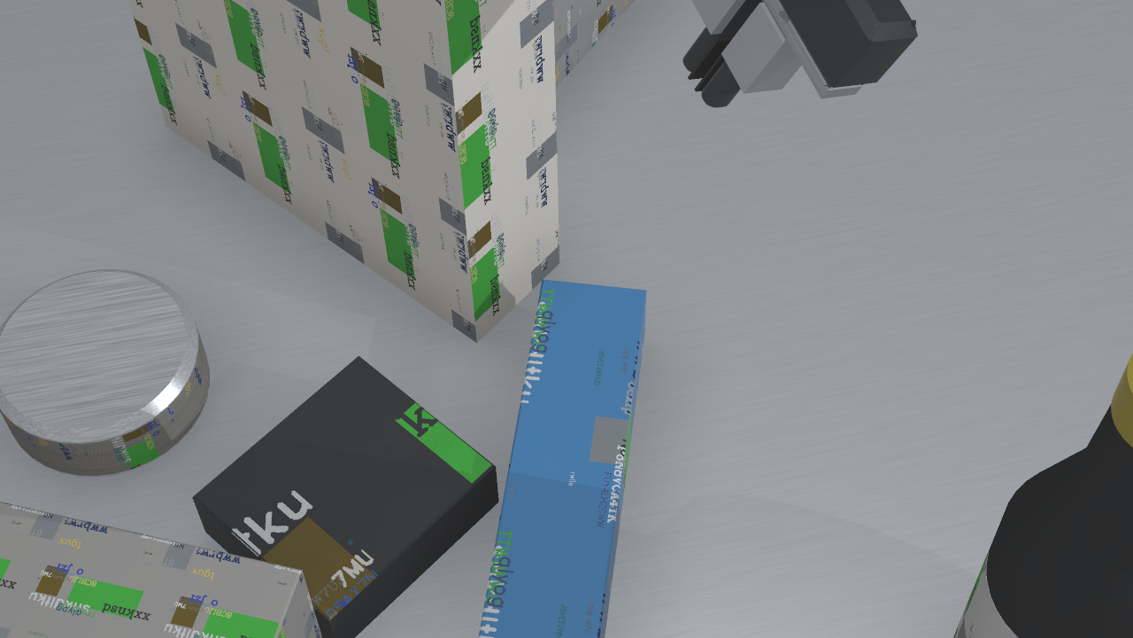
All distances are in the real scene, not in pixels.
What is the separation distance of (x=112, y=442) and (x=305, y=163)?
0.14 metres

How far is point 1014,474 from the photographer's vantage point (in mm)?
701

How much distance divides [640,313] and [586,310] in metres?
0.02

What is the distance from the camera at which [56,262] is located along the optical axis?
0.77m

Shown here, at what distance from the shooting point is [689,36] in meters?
0.84

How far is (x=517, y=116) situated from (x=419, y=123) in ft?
0.13

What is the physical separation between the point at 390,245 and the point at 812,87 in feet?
0.74

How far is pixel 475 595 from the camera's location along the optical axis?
2.208 ft

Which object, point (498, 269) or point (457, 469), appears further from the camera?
point (498, 269)

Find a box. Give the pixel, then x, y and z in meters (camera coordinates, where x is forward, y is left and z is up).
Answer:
(351, 496), at (0.665, 0.083, -0.068)

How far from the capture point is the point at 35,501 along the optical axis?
699 mm

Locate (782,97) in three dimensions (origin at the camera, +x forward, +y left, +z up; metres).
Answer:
(0.821, -0.102, 0.105)

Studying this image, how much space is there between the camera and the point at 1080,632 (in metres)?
0.51

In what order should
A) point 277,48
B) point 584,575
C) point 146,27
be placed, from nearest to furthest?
1. point 584,575
2. point 277,48
3. point 146,27

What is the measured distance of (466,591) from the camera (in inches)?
26.54

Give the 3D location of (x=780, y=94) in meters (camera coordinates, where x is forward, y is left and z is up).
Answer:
(0.822, -0.102, 0.107)

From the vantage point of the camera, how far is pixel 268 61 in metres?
0.69

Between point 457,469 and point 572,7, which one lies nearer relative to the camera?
point 457,469
